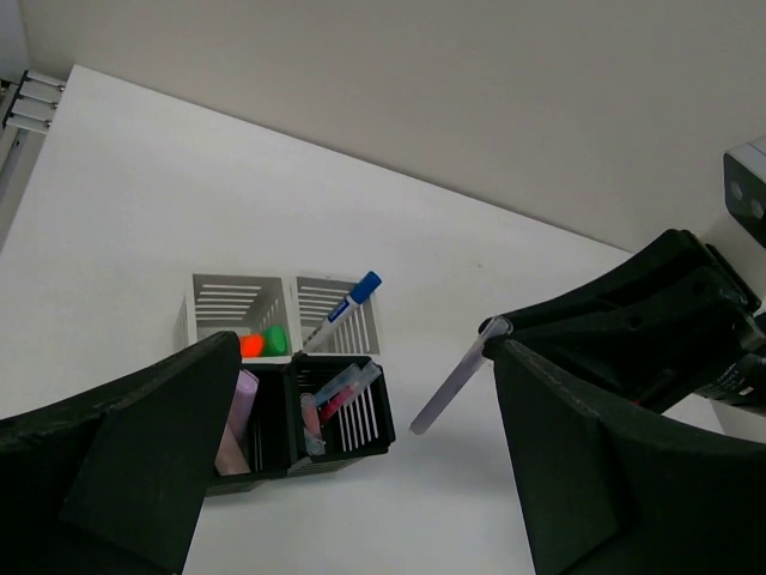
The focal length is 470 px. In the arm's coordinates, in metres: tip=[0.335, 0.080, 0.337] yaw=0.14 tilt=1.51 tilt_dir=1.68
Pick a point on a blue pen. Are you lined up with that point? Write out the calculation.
Blue pen: at (363, 290)
Where the gripper would land if lowered vertically: (187, 514)
Offset right in the picture: about 0.096 m
Offset up in the picture: about 0.187 m
Picture right, in the arm's axes = (cos(yaw), sin(yaw)) = (cos(0.14), sin(0.14)) = (0.990, 0.140)
Picture up, in the arm's axes = (-sin(yaw), cos(yaw)) = (-0.140, 0.990)
Move = offset right * picture right + offset up * picture up = 0.096 * (0.990, 0.140) + 0.187 * (-0.140, 0.990) = (0.069, 0.199) m
New position = tip + move = (0.335, 0.080) + (0.069, 0.199) = (0.404, 0.279) m
Distance to move = sqrt(0.069^2 + 0.199^2) = 0.211 m
Lined up (within 0.02 m)? 0.211 >= 0.02, so no
